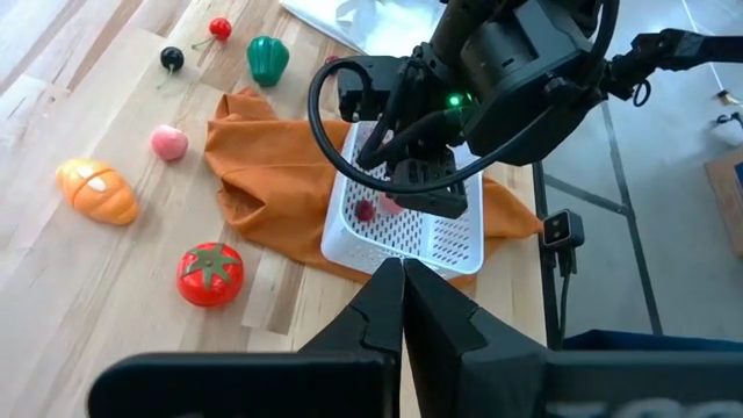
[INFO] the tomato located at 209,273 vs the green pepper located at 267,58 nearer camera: the tomato
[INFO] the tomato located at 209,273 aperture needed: 5.2cm
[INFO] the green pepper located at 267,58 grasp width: 4.7cm
